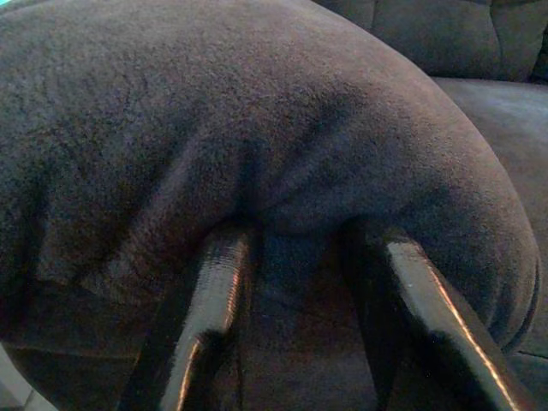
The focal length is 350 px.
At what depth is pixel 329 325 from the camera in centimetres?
11.5

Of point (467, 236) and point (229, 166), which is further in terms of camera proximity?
point (467, 236)

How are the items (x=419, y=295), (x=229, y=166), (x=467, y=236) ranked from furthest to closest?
(x=467, y=236) > (x=229, y=166) > (x=419, y=295)

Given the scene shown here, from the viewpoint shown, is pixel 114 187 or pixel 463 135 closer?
pixel 114 187

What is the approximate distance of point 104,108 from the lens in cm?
7.3

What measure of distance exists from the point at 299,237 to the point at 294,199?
0.54 inches

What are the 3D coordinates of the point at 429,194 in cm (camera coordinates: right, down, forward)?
(4.4, -0.2, 10.2)

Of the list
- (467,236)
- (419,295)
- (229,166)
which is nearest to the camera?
(419,295)

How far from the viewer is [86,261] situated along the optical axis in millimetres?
85

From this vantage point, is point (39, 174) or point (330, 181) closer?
point (39, 174)

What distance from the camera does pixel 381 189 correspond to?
9.8 cm

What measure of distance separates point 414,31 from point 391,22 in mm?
47

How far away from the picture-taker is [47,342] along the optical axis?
4.04 inches

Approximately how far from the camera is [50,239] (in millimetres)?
79

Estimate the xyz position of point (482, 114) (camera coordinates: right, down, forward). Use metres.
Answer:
(0.248, -0.106, 0.421)

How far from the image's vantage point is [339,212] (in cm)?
9.9

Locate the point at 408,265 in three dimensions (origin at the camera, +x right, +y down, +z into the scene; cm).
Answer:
(2.6, 1.3, 6.9)

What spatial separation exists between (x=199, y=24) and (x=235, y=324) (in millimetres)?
73

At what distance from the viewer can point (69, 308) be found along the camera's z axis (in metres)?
0.096

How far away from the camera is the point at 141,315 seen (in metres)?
0.099

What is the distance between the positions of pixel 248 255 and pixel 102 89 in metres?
0.048

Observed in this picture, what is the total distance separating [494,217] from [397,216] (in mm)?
36

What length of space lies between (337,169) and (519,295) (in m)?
0.083
